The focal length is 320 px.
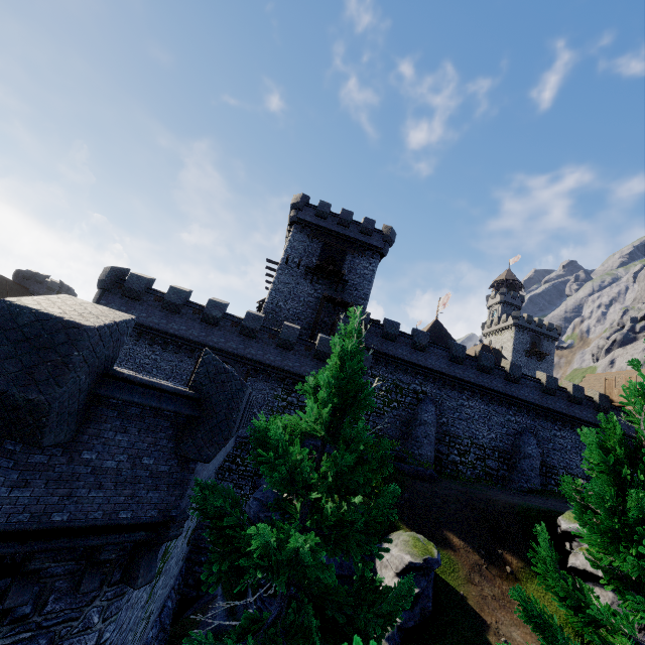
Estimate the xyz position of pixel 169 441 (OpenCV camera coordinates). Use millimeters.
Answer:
(-3157, 2469, 6668)

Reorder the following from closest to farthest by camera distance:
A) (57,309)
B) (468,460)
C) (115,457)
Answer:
(57,309) → (115,457) → (468,460)

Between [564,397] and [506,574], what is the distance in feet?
74.6

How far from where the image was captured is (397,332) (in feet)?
98.0

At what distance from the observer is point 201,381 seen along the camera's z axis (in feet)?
23.6

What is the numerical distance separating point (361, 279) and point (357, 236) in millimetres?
4773

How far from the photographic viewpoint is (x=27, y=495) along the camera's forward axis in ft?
16.1

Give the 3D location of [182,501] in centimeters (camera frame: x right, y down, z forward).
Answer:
(-301, 386, 696)

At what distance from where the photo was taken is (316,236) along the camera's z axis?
109ft

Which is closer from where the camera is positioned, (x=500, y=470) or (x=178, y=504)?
(x=178, y=504)

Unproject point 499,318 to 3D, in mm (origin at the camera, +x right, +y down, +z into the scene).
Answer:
(39933, -796, 72812)

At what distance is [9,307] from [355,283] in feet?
98.7

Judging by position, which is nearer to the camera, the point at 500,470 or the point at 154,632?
the point at 154,632

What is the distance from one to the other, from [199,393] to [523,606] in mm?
7006

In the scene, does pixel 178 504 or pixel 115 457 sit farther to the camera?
pixel 178 504

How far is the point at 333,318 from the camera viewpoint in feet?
105

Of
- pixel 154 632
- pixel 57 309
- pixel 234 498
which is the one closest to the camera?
pixel 57 309

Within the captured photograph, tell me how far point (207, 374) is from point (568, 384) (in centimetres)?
3739

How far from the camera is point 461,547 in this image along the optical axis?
16188mm

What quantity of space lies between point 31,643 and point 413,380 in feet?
91.9

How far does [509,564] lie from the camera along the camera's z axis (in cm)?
1614

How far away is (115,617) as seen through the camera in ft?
21.7

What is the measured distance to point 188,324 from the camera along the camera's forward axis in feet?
80.1
